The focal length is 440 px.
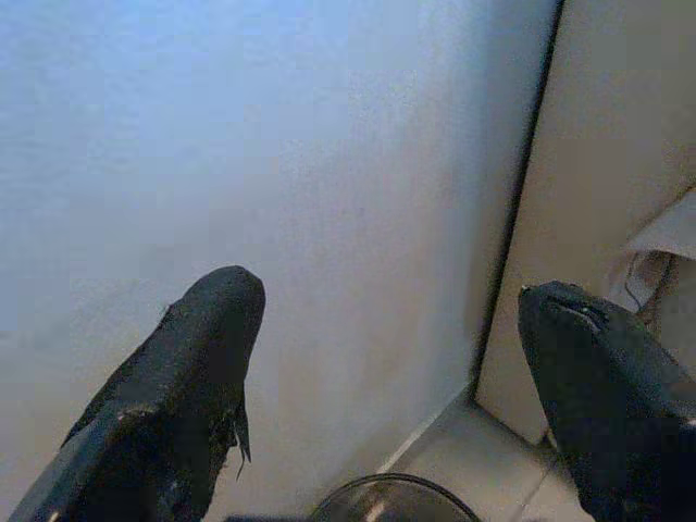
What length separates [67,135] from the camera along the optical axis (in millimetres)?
154

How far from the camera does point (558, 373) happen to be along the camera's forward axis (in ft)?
0.278

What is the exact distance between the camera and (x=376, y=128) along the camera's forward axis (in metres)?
0.279

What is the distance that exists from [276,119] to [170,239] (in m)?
0.077

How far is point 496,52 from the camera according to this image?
1.081ft

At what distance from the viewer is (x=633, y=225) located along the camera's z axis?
1.319ft

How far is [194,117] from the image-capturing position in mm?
185

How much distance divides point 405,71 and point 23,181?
208 millimetres

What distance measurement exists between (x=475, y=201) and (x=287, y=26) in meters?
0.287

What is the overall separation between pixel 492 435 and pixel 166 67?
0.824 m

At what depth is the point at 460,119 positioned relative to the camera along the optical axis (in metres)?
0.343

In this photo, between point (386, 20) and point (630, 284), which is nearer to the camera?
point (386, 20)

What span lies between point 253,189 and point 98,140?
8.0 cm

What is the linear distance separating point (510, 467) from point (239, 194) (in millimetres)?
762

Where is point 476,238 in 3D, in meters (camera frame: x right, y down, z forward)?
(0.140, -0.028, 0.492)

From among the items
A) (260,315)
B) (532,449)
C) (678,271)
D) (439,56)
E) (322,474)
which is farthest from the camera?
(532,449)

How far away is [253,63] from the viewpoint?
7.61 inches

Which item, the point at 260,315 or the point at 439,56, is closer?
the point at 260,315

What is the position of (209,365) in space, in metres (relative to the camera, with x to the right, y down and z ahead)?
(-0.022, 0.016, 0.071)

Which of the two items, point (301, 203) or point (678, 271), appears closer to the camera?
point (301, 203)

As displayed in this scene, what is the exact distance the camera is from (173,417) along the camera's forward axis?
61 millimetres

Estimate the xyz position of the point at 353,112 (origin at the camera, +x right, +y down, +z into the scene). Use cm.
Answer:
(0.2, -8.7, 25.6)

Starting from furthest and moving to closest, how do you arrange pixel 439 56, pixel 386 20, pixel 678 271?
pixel 678 271 → pixel 439 56 → pixel 386 20
